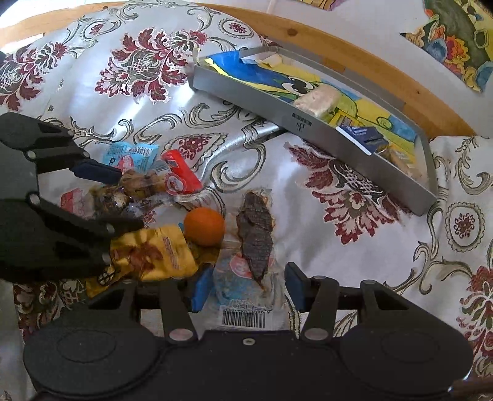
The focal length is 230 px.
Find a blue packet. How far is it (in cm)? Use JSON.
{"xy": [132, 154], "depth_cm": 22.8}
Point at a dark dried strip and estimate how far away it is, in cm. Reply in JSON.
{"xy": [256, 237], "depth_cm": 15.7}
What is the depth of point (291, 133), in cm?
26.5
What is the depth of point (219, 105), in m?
0.30
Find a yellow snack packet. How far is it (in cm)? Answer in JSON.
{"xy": [154, 256], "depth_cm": 17.1}
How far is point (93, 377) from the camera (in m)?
0.03
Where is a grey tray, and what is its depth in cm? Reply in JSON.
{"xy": [308, 123], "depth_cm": 23.7}
